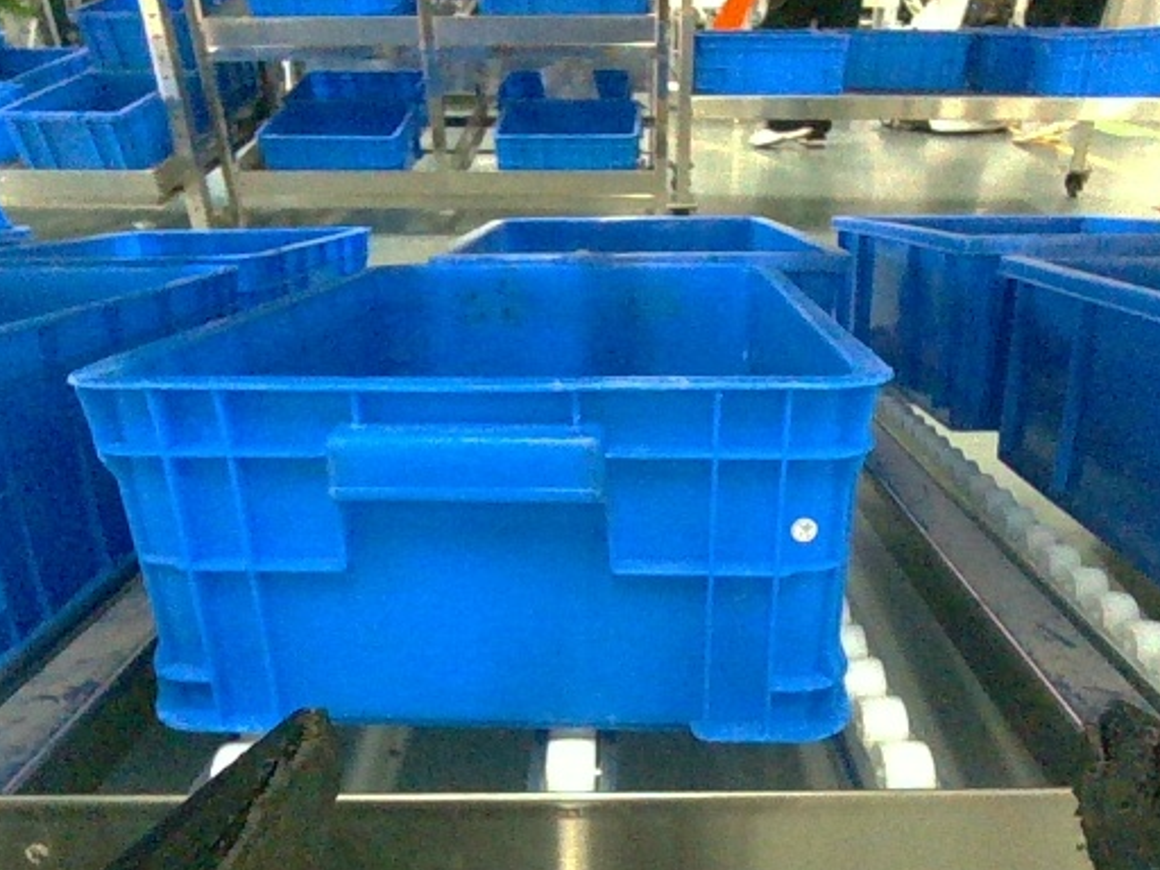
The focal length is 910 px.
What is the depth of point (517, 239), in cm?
108.8
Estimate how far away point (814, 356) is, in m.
0.450
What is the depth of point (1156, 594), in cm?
59.6
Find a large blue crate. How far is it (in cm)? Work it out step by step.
Position in the image: (513, 492)
Endpoints: (123, 491), (850, 504)
Span in pixels = √((850 − 123)² + (504 − 491)²) = 727 px
True span ≈ 29.0 cm
Depth = focal length × true span ÷ span in pixels = 910 × 29.0 ÷ 727 = 36.3 cm
